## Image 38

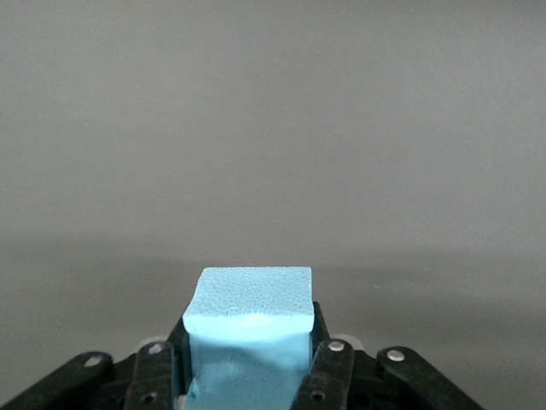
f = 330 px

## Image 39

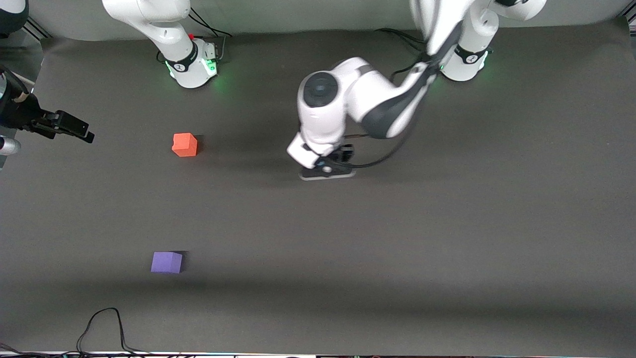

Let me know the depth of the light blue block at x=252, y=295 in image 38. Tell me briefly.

Around 150 millimetres.

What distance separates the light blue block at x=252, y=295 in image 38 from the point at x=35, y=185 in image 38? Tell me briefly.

Just about 323 millimetres.

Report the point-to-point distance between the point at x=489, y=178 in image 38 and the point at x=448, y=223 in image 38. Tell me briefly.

approx 62 millimetres

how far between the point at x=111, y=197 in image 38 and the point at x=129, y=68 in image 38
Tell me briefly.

Somewhere around 134 millimetres.

